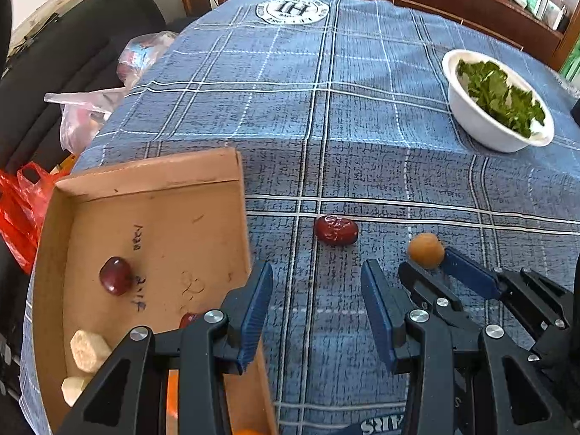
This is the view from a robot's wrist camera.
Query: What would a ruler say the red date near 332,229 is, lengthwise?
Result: 0.031 m
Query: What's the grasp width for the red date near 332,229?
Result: 0.020 m
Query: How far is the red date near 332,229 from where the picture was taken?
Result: 0.176 m
